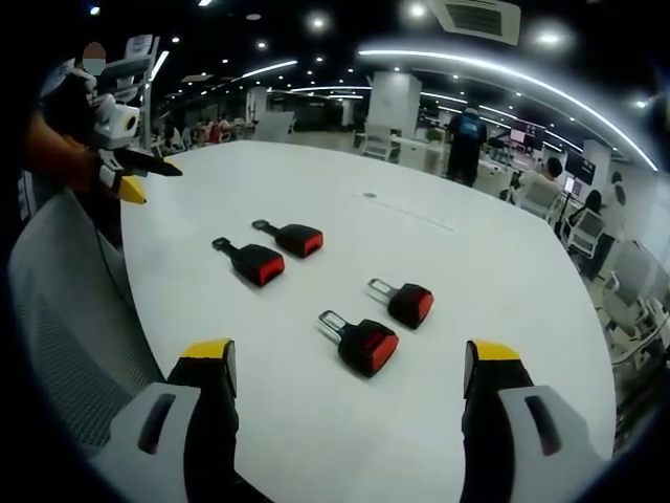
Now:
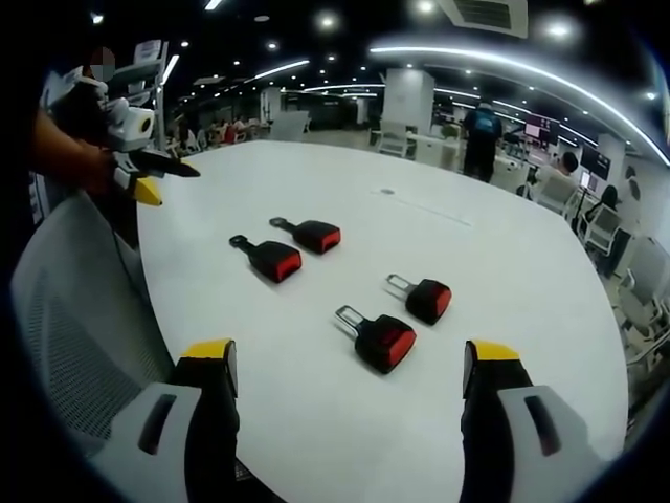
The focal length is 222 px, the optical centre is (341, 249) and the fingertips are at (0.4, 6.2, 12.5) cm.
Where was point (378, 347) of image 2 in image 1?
[361, 351]
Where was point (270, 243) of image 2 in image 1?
[253, 247]
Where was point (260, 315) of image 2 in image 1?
[243, 319]
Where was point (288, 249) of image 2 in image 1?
[271, 253]
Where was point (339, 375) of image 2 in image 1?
[324, 379]
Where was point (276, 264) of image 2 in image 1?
[259, 268]
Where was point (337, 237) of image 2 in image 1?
[320, 241]
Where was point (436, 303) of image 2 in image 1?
[417, 307]
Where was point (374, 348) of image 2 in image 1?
[357, 352]
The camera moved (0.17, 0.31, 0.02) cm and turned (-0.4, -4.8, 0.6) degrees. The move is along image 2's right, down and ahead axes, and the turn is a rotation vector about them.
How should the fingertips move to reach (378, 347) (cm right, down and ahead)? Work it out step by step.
Match in image 1: (361, 351)
Lens distortion: small
Corrected for the turn = (361, 351) rotated by (0.4, 4.8, -0.6) degrees = (381, 350)
Shift in x = 381 - 378 = 3 px, too small to triangulate
Depth ≈ 18.6 cm
Right of the camera ≈ 3.4 cm
Down from the camera ≈ 8.9 cm
Offset = (right, down, depth) - fingertips = (3.4, 8.9, 18.6) - (0.4, 6.2, 12.5) = (3.0, 2.7, 6.1) cm
If I closed now, would that point be between the fingertips? no
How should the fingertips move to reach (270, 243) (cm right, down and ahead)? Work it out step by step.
Match in image 1: (253, 247)
Lens distortion: small
Corrected for the turn = (253, 247) rotated by (0.4, 4.8, -0.6) degrees = (274, 246)
Shift in x = 274 - 270 = 4 px, too small to triangulate
Depth ≈ 31.7 cm
Right of the camera ≈ -10.5 cm
Down from the camera ≈ -0.8 cm
Offset = (right, down, depth) - fingertips = (-10.5, -0.8, 31.7) - (0.4, 6.2, 12.5) = (-10.9, -7.0, 19.2) cm
If I closed now, would that point be between the fingertips? no
